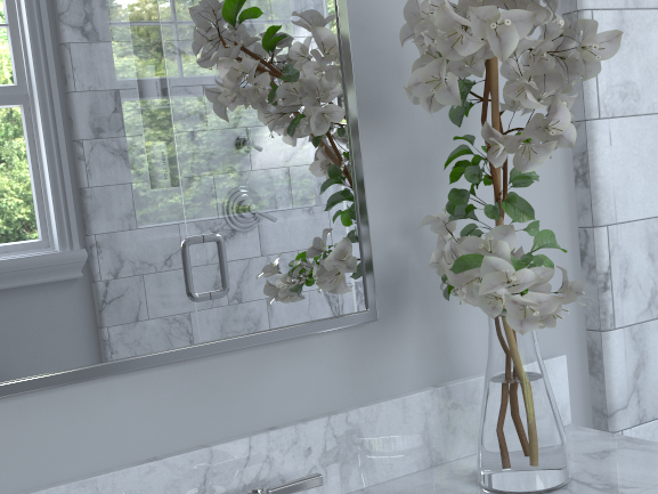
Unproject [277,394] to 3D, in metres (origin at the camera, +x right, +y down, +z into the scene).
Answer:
(-0.07, 0.19, 1.29)

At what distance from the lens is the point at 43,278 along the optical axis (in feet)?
3.62

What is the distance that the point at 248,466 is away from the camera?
4.09 ft

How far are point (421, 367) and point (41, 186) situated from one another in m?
0.59

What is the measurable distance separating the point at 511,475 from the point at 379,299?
295mm

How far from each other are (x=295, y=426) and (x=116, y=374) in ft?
0.84

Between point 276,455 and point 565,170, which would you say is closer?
point 276,455

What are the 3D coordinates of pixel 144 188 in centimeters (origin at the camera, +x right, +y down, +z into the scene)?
(-21, -7, 117)

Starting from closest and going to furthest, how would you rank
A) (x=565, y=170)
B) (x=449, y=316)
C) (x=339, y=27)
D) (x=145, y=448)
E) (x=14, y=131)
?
(x=14, y=131), (x=145, y=448), (x=339, y=27), (x=449, y=316), (x=565, y=170)

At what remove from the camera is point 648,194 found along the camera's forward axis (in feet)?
14.3

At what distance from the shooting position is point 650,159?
14.5 feet

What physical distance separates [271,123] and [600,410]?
72 cm

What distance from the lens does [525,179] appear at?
1.23 m

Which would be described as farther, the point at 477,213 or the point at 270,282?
the point at 477,213

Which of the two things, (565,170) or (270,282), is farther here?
(565,170)

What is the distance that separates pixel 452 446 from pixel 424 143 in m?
0.43

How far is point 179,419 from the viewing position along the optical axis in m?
1.22

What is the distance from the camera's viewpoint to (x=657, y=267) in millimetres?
4244

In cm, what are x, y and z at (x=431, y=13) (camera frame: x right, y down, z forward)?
(11, -25, 111)

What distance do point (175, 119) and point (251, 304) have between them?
0.24 metres

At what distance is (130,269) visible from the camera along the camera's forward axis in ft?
3.79

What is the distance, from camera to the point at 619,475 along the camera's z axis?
4.23 feet

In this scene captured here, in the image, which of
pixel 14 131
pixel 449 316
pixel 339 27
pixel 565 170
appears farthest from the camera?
pixel 565 170
